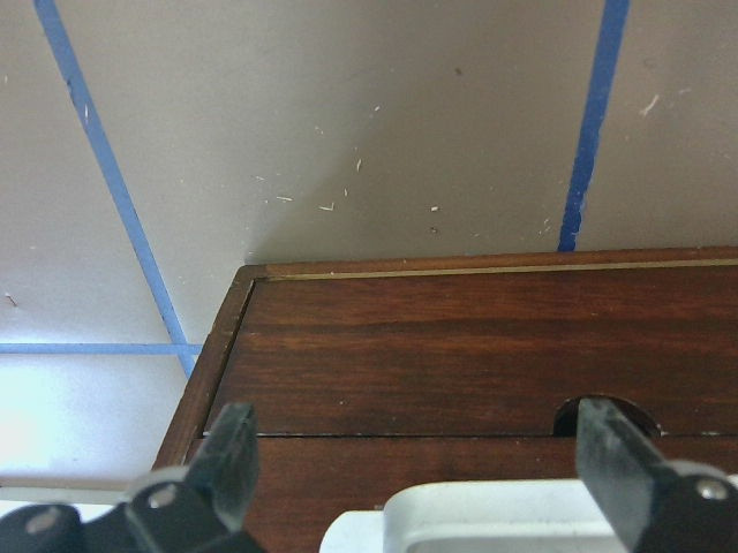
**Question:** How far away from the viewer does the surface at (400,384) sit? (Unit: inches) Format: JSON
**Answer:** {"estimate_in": 9.1}

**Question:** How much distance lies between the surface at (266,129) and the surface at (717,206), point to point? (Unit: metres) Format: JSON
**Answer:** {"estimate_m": 0.227}

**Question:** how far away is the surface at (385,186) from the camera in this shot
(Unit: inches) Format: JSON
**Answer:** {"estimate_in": 10.8}

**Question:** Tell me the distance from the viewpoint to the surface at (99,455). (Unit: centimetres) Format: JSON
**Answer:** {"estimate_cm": 45.4}

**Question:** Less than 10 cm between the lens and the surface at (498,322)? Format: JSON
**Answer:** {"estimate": false}

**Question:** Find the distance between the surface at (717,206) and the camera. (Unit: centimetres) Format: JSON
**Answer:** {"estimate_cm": 26.9}

